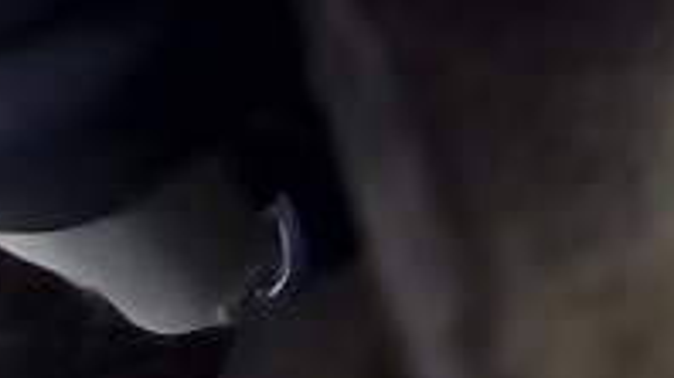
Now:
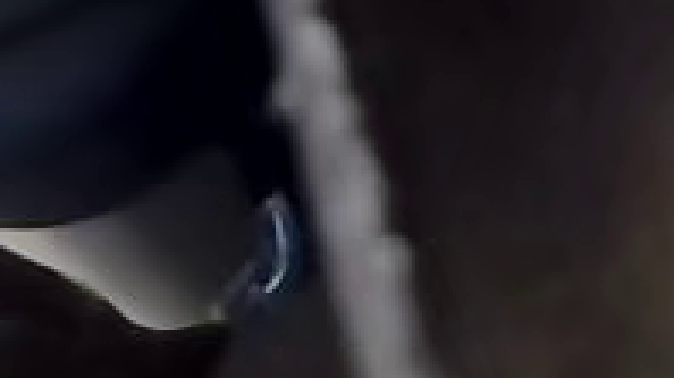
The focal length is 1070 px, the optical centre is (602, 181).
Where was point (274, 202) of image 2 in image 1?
on the gripper
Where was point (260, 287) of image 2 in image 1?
on the gripper
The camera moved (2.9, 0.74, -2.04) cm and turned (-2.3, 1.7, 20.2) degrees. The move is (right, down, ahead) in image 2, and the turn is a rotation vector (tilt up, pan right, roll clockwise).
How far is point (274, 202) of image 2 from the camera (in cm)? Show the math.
Same point in image 1: it moves with the camera, so can't triangulate
Depth by eye ≈ 9.0 cm
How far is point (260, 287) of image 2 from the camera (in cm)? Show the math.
Same point in image 1: it moves with the camera, so can't triangulate
Depth by eye ≈ 9.5 cm
